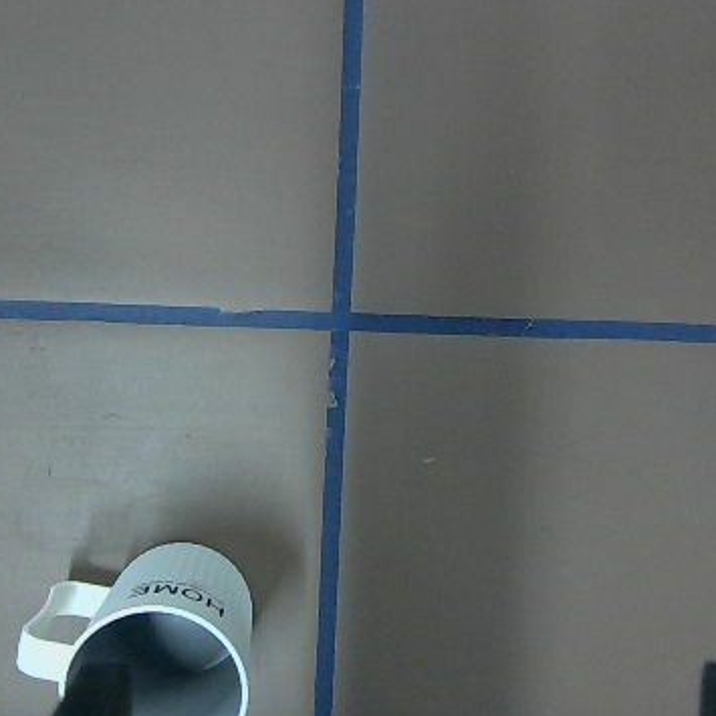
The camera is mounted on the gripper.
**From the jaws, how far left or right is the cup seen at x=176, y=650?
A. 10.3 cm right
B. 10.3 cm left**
B

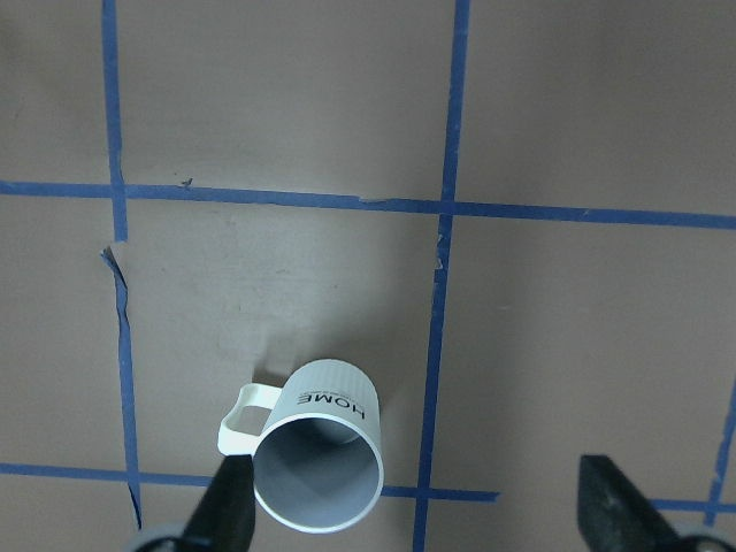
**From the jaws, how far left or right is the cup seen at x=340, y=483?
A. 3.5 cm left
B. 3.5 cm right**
A

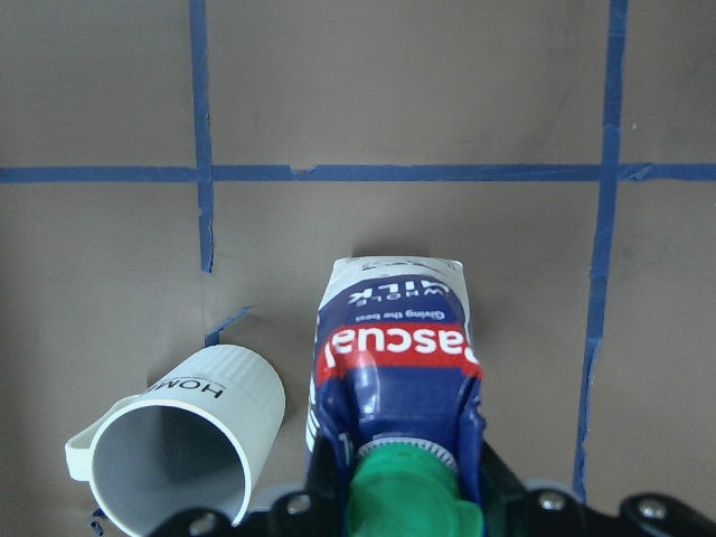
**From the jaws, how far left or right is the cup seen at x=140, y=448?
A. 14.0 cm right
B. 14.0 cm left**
B

